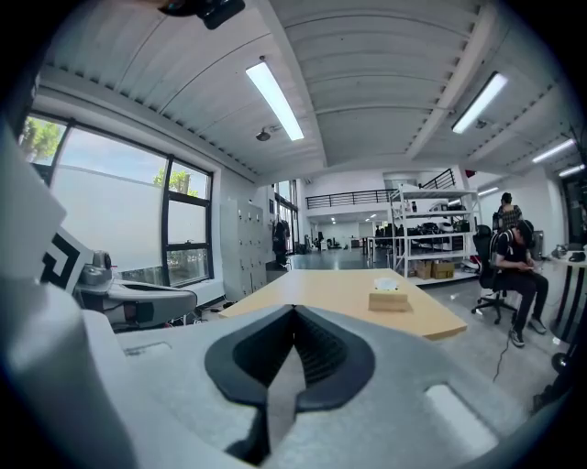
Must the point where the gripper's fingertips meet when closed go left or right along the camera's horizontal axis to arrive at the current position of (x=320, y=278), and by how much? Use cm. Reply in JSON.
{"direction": "right", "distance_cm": 21.6}

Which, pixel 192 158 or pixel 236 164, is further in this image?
pixel 236 164

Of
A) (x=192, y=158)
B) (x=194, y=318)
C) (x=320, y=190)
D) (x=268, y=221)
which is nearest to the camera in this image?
(x=194, y=318)

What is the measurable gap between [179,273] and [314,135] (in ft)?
10.259

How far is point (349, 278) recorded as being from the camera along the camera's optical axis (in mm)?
1049

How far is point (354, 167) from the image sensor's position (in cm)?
276.4

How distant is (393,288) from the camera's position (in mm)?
505

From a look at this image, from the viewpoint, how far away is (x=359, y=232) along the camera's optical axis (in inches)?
198.74

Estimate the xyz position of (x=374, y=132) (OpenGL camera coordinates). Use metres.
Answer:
(1.384, 1.791, -1.897)

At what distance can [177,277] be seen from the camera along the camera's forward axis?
1.854 meters

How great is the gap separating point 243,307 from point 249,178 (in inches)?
124.12

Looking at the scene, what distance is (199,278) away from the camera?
2.234 m

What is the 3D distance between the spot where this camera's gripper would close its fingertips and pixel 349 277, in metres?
1.114

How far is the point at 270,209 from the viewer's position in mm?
4169

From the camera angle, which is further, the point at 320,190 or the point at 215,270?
the point at 320,190

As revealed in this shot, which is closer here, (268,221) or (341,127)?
(341,127)

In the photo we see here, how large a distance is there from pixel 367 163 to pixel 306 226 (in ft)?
9.795

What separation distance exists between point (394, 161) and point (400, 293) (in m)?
3.271

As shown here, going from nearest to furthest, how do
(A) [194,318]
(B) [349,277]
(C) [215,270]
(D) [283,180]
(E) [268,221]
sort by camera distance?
(B) [349,277], (A) [194,318], (C) [215,270], (D) [283,180], (E) [268,221]

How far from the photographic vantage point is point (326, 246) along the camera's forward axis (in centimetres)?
532.4

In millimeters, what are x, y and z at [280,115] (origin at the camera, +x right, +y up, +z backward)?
(-168, 1356, -1289)

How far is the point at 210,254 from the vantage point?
94.76 inches

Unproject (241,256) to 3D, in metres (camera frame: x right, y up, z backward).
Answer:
(-0.910, -0.373, -2.272)

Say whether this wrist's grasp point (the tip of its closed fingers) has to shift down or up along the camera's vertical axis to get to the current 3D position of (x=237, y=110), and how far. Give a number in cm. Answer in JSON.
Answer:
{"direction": "up", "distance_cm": 172.6}

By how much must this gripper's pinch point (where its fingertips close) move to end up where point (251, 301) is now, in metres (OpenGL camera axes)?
(-0.221, -0.299, -0.568)

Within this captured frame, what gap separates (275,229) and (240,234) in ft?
4.716

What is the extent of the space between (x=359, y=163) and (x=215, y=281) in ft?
12.397
